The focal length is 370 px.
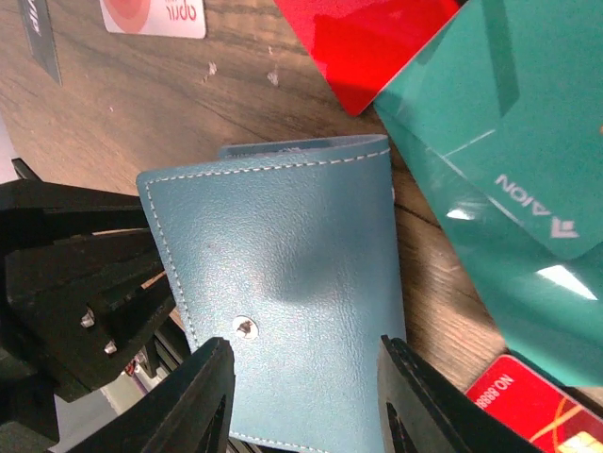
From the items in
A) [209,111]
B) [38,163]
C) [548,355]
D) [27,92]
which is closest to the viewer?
[548,355]

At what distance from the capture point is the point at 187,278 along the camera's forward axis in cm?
11.7

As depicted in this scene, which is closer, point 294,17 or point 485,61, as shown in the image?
point 485,61

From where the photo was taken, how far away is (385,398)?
91 mm

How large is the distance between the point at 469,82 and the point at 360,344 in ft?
0.232

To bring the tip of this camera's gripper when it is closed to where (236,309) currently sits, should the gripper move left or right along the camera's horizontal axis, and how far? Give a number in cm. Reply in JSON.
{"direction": "left", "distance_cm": 2.1}

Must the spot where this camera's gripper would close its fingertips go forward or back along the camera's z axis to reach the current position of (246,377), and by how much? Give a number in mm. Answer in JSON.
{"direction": "forward", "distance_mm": 28}

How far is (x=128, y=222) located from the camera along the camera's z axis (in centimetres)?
14.6

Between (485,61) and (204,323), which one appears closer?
(485,61)

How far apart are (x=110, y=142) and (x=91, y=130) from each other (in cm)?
3.0

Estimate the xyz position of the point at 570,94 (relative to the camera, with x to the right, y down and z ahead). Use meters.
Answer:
(0.049, -0.024, 0.065)

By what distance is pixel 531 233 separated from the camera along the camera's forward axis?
0.079 m

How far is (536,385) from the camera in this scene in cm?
9.2

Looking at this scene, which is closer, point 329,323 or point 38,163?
point 329,323

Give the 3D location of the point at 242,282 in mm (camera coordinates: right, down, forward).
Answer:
(-17, 17, 109)

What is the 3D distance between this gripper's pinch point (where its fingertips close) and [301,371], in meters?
0.021

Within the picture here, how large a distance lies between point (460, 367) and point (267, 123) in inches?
3.91

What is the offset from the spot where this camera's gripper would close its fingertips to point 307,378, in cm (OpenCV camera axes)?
(0.1, 1.3, 1.8)

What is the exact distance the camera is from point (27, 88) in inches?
12.90

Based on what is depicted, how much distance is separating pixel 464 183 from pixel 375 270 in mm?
30

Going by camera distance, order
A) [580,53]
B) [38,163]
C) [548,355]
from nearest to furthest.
[580,53]
[548,355]
[38,163]

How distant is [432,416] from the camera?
6.1cm

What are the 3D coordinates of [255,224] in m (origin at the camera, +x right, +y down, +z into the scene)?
(-0.012, -0.001, 0.099)

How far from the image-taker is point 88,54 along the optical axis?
8.28 inches

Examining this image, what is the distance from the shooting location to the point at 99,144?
0.252m

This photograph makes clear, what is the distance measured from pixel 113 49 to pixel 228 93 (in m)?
0.094

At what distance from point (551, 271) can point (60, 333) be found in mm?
139
